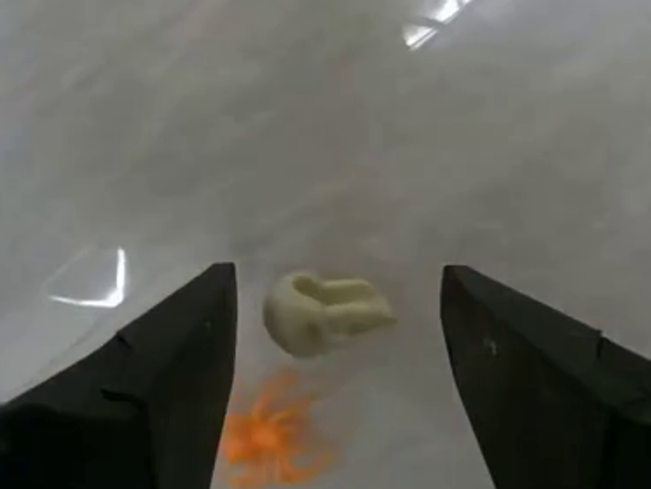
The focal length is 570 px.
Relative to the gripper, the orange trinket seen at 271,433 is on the left.
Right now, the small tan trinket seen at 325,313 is 8 mm from the gripper tips.
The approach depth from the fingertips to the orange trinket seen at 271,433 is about 7 mm.
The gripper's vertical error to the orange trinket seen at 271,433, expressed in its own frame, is 42 mm down.
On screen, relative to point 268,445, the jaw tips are higher.
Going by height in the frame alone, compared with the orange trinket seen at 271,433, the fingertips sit higher.
